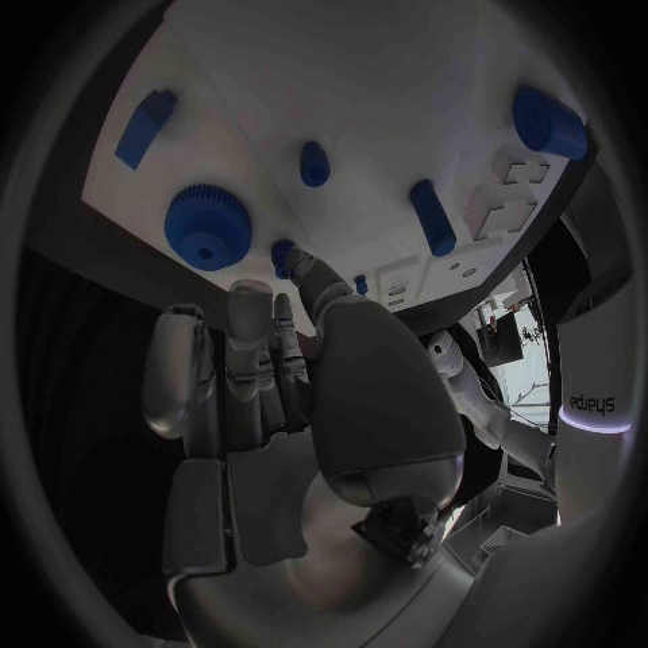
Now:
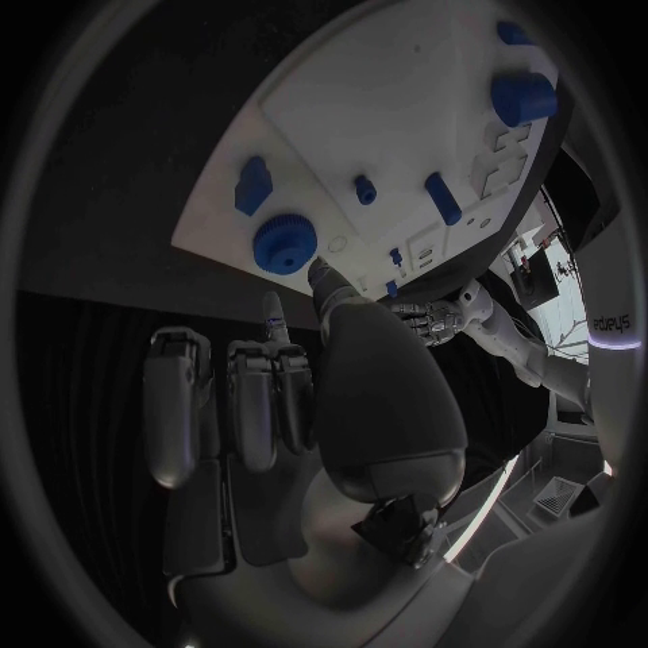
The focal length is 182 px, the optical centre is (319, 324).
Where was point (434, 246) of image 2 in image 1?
[408, 284]
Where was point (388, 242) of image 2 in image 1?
[352, 264]
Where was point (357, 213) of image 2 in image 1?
[305, 208]
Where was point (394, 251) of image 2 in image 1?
[360, 279]
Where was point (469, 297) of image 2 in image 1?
[439, 350]
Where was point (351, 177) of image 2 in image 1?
[297, 141]
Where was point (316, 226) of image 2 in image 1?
[252, 213]
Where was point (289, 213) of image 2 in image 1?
[212, 186]
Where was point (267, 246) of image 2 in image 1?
[182, 223]
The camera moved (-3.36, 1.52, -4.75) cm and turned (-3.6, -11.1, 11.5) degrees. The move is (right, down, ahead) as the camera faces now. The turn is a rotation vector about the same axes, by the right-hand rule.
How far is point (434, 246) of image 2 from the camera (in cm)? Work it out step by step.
In image 1: (408, 284)
Lens distortion: too large to triangulate
Depth ≈ 24.2 cm
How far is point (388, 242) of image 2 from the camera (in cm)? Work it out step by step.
In image 1: (352, 264)
Lens distortion: too large to triangulate
Depth ≈ 21.9 cm
